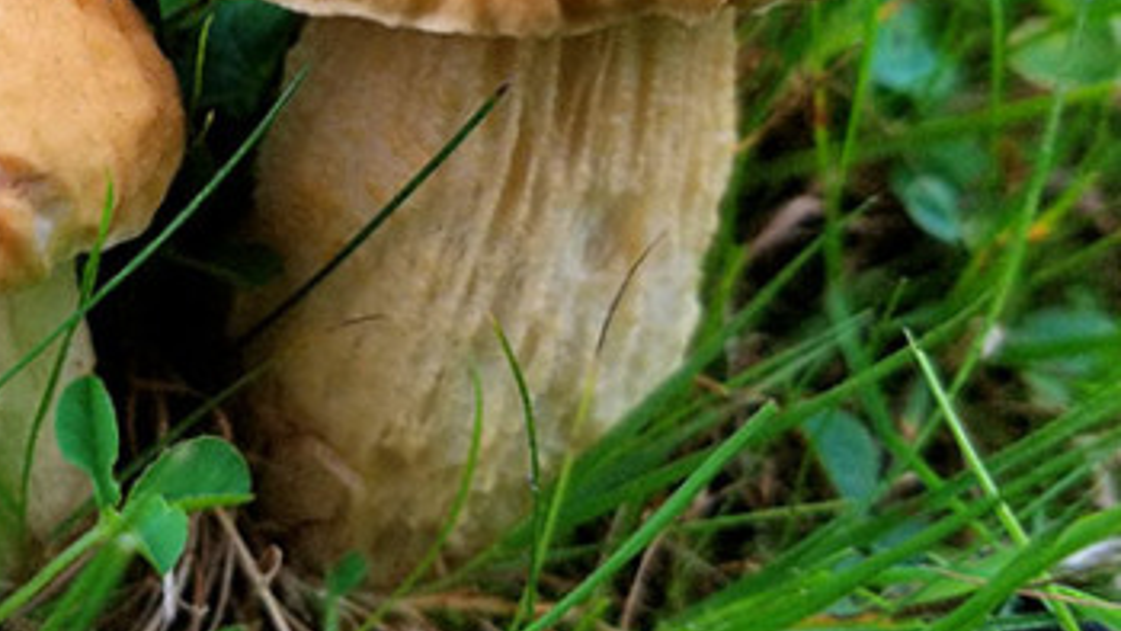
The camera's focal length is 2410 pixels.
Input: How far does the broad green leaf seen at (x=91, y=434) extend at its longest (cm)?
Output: 1.2
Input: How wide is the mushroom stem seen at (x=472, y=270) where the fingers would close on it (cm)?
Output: 4.6
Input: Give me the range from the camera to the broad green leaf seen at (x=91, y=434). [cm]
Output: 21.6
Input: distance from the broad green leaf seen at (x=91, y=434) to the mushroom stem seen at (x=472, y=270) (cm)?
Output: 4.4
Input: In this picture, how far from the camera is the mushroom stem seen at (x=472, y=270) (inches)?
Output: 9.4
